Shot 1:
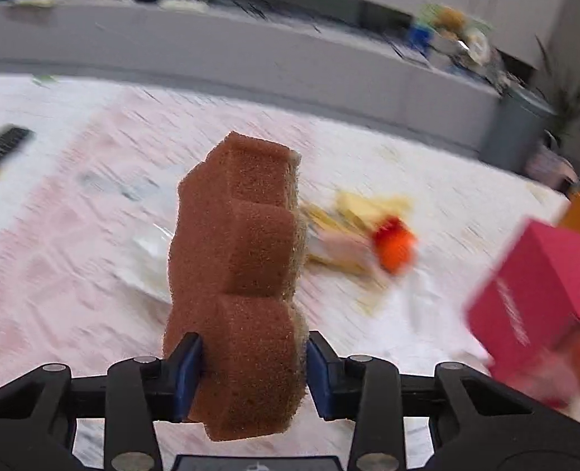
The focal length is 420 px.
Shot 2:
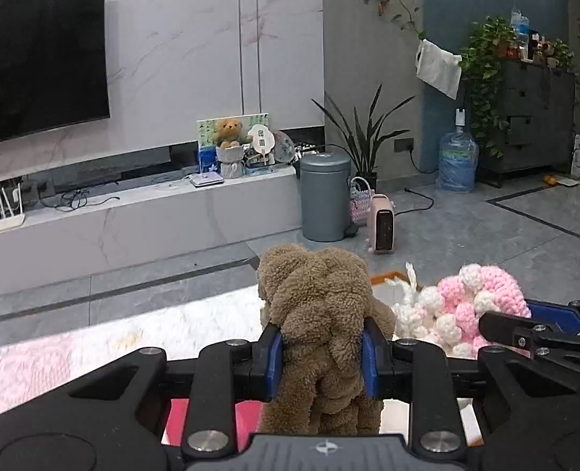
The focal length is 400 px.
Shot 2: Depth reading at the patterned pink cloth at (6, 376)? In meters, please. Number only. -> 0.476
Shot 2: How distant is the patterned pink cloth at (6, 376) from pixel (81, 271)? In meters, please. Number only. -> 1.249
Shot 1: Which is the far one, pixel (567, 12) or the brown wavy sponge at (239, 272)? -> pixel (567, 12)
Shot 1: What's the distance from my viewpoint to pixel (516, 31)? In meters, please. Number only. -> 1.667
